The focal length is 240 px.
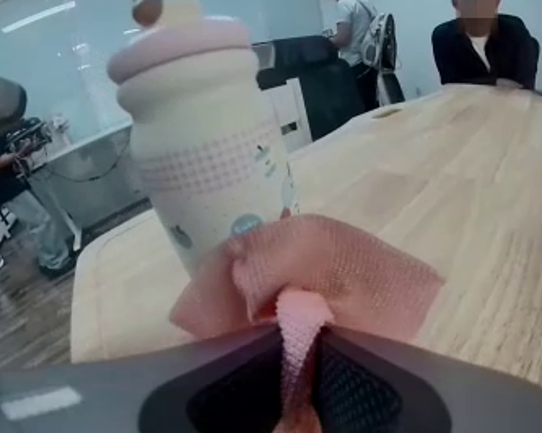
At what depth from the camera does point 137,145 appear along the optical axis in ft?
0.333

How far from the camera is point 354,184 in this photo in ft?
0.948

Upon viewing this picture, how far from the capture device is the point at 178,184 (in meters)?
0.103

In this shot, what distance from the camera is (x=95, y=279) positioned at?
9.82 inches

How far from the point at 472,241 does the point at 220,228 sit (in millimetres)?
196

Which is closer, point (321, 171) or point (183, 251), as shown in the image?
point (183, 251)

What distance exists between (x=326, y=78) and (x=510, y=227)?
1117 mm

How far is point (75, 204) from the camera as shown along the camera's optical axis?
2.152 meters

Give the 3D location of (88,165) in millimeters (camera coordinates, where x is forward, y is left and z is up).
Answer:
(2132, 1796, 478)

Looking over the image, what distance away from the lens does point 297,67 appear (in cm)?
100.9

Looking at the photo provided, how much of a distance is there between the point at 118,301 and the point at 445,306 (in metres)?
0.269

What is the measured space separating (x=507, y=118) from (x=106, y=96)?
2898mm

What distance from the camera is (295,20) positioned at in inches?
110.49

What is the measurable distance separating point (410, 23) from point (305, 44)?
2515 millimetres

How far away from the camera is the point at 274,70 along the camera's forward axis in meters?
0.990

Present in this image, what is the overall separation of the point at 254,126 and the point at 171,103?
0.118 feet

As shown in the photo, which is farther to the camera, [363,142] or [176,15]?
[363,142]

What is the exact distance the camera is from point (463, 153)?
0.934 ft

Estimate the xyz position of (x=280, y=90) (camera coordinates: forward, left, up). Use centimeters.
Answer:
(59.1, -2.0, 32.8)

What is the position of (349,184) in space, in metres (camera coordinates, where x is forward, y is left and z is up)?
(0.292, -0.097, 0.039)

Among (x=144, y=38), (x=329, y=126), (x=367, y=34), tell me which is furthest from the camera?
(x=367, y=34)

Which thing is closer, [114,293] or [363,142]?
[114,293]

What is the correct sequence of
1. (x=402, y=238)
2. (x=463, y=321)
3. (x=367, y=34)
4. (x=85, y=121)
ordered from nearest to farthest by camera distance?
(x=463, y=321) → (x=402, y=238) → (x=367, y=34) → (x=85, y=121)
